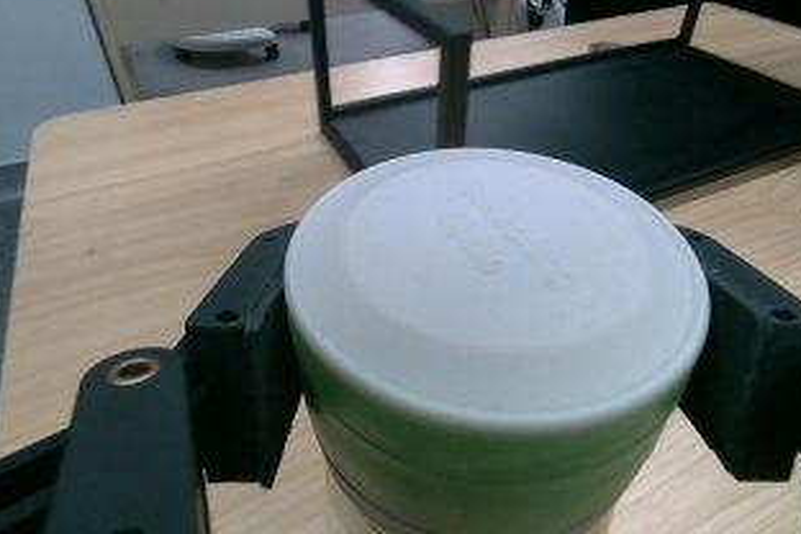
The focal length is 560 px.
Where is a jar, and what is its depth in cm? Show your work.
Position in the image: (494, 342)
Edges: (293, 341), (704, 341)
Size in the image = 704 - 293 = 411 px
Physical size: about 5.2 cm
Depth = focal length * physical size / size in the image = 560 * 5.2 / 411 = 7.1 cm
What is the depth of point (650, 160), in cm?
41.8
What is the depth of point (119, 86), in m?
1.512
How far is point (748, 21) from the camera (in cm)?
78.1
